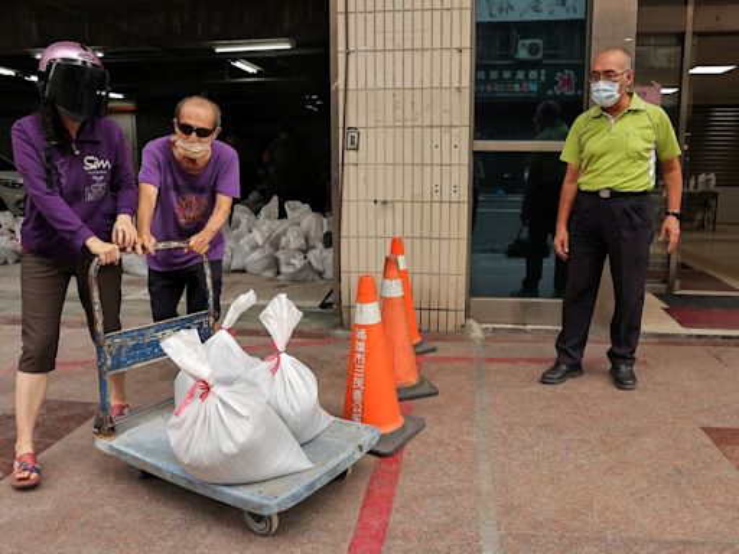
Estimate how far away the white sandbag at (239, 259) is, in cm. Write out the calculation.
Endpoints: (241, 243), (233, 271)
Real size: about 34.9 cm
Size in the image = sqrt((241 - 233)^2 + (271 - 243)^2) = 29 px
Focal length: about 690 px
Distance = focal length * real size / size in the image = 690 * 34.9 / 29 = 830.4 cm
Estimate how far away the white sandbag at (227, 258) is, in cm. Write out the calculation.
Endpoints: (229, 242), (226, 272)
Real size: about 36.7 cm
Size in the image = sqrt((229 - 226)^2 + (272 - 242)^2) = 30 px
Distance = focal length * real size / size in the image = 690 * 36.7 / 30 = 844.1 cm
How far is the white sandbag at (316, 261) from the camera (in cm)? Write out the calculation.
Endpoints: (321, 246), (321, 276)
Real size: about 34.0 cm
Size in the image = 276 - 246 = 30 px
Distance = focal length * real size / size in the image = 690 * 34.0 / 30 = 782.0 cm
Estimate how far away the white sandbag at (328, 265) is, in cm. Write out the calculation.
Endpoints: (327, 248), (327, 279)
Real size: about 35.0 cm
Size in the image = 279 - 248 = 31 px
Distance = focal length * real size / size in the image = 690 * 35.0 / 31 = 779.0 cm
